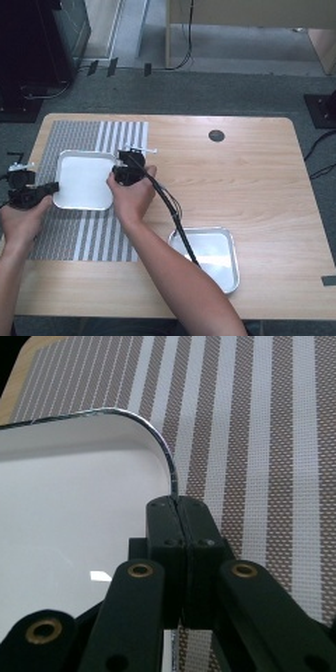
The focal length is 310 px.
**Is pixel 328,576 or pixel 297,385 the nearer one?**
pixel 328,576

**Which is further into the scene, the tray seen at 42,539 or pixel 195,545?**
tray seen at 42,539

**closer one? pixel 324,552 / pixel 259,467**
pixel 324,552

**Estimate how far from the lens pixel 324,566 is. Give it in inches.**
5.2

**How far apart are the tray seen at 42,539 and pixel 324,566 in real space, point to point? Give it in inches.**
5.2

**Checking: how far is pixel 310,476 from my camera right now? Give it in inches.**
5.9

